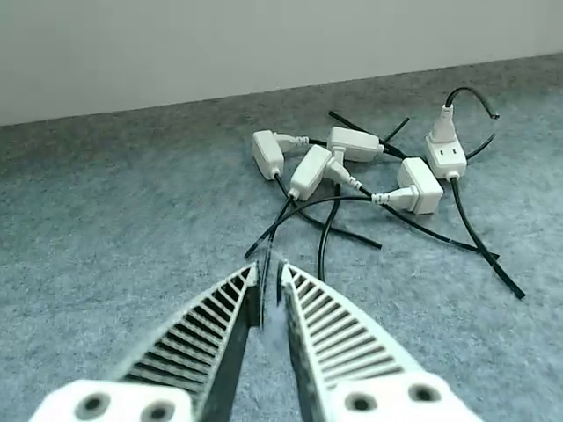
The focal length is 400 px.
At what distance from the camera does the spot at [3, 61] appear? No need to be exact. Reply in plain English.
Around 48 centimeters.
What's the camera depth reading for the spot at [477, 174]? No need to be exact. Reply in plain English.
Around 40 centimeters.
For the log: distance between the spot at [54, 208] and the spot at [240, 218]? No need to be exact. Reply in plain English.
roughly 21 centimeters
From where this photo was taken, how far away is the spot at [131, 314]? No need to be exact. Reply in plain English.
The camera is 32 centimeters from the spot at [131, 314].
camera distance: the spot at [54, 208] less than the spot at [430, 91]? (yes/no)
yes
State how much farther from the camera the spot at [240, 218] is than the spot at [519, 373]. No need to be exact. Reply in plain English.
By about 13 centimeters.
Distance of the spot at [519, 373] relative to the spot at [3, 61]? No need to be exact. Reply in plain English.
Estimated: 61 centimeters.
